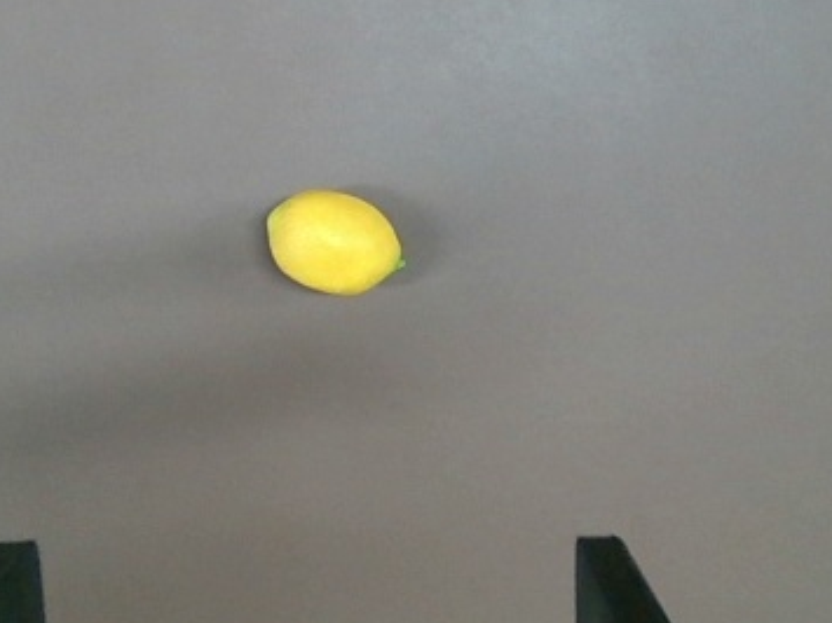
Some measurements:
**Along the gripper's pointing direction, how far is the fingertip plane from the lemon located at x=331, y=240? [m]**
Approximately 0.397 m

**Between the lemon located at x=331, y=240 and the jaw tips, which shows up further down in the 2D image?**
The jaw tips

